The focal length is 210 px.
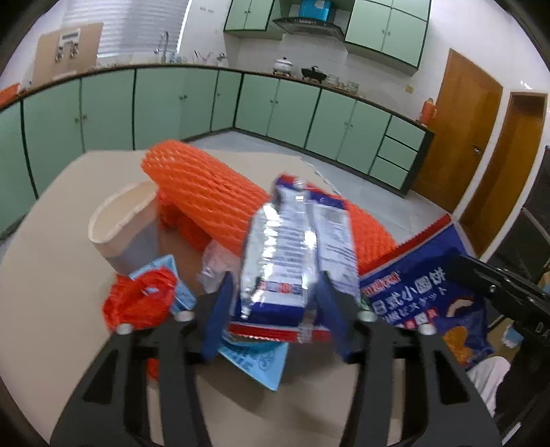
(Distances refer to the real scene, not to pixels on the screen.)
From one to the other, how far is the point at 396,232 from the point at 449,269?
147.4 centimetres

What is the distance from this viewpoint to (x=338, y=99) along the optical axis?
175.0cm

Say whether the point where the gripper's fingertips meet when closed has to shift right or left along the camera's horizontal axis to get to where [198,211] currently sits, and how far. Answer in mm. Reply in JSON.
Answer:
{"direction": "left", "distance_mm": 55}

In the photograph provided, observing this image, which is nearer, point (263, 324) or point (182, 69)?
point (263, 324)

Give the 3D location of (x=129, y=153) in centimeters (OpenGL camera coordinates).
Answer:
(-33.1, 16.1, -37.1)

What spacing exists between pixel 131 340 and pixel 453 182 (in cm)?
311.2

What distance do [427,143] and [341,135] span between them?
0.908 metres

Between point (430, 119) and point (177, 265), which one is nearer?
point (177, 265)

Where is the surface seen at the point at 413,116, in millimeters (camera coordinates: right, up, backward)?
(1632, 1297, -1878)

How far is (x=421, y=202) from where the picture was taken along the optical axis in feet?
6.776

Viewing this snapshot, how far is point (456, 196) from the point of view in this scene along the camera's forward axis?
2.043 m

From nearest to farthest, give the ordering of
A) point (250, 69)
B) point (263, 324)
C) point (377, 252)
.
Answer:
1. point (263, 324)
2. point (377, 252)
3. point (250, 69)

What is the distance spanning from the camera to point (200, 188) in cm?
14.4

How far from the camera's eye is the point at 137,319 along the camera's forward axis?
9.9 cm

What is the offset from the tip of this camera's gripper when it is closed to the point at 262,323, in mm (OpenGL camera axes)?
(-7, -17, 28)

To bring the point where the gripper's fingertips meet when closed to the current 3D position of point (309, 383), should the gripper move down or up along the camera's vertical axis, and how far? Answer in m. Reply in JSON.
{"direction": "down", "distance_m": 0.090}

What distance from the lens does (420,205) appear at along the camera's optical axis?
197.7cm

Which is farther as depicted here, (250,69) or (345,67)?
(250,69)

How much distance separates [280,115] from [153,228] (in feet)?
7.463

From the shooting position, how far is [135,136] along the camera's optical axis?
4.155ft

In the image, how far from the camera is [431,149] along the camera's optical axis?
6.442 feet

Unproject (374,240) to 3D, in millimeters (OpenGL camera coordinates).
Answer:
(94, -15, -189)

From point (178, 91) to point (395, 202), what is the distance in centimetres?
221.9

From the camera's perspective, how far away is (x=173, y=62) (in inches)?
60.84

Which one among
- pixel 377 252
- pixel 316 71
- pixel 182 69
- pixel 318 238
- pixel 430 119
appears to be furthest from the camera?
pixel 316 71

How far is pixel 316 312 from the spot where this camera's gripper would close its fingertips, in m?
0.035

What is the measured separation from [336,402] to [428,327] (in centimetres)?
11.9
